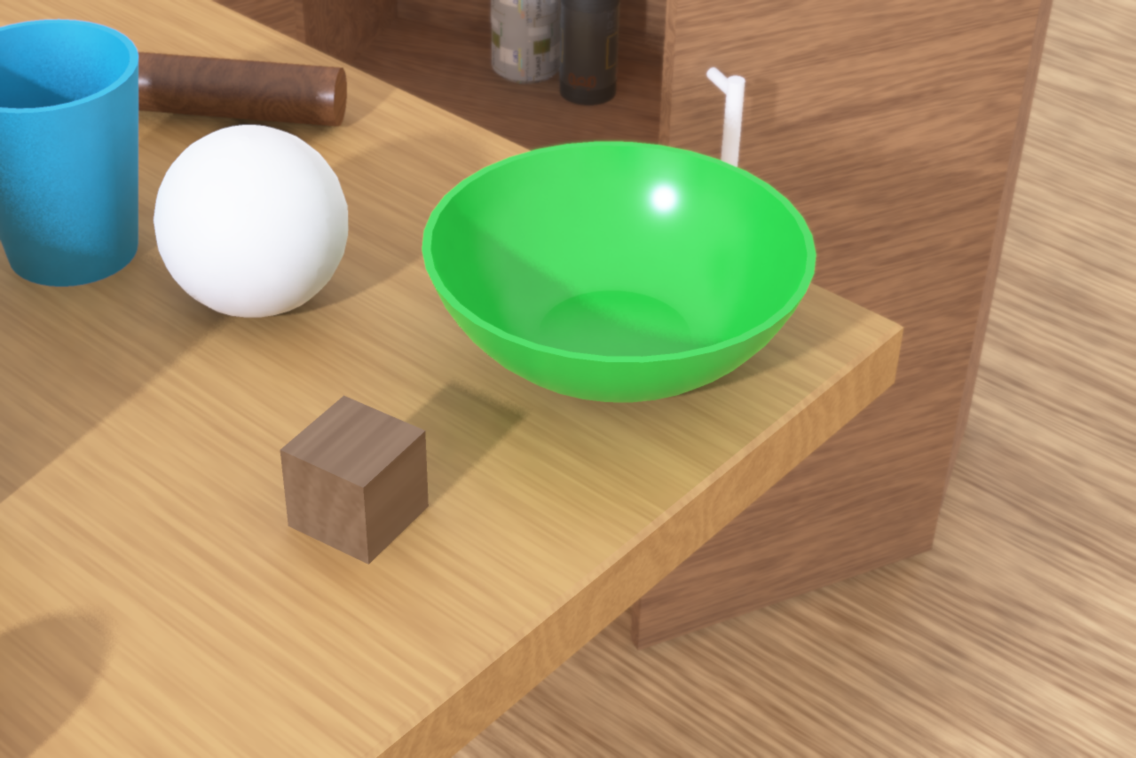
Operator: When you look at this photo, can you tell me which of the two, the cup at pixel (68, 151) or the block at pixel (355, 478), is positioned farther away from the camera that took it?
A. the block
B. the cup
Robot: B
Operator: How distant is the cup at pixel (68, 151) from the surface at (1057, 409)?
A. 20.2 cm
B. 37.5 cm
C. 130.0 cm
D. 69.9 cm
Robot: C
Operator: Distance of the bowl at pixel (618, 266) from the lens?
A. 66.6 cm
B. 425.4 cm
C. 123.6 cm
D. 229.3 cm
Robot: A
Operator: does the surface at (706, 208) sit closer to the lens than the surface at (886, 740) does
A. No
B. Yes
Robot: B
